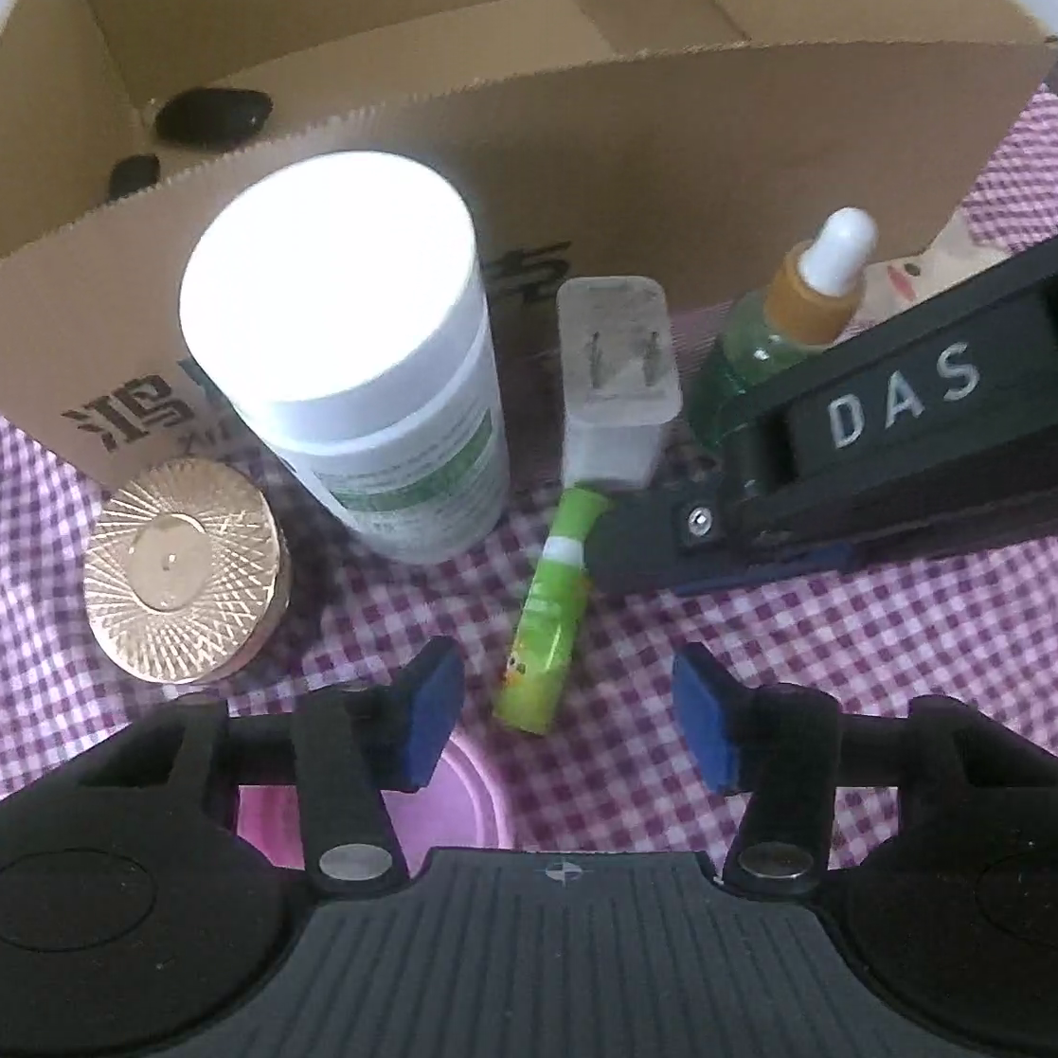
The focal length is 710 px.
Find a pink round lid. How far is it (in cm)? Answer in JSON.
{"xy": [461, 797], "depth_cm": 16.0}
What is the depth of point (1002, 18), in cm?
15.1
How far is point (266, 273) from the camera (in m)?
0.097
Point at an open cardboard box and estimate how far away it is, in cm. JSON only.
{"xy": [659, 141], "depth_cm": 14.2}
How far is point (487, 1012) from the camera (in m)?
0.042
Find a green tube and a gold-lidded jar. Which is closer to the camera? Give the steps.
Green tube: at (551, 613), depth ≈ 17.5 cm
Gold-lidded jar: at (182, 572), depth ≈ 15.1 cm
Compare the depths: 15.1 < 17.5
Closer: gold-lidded jar
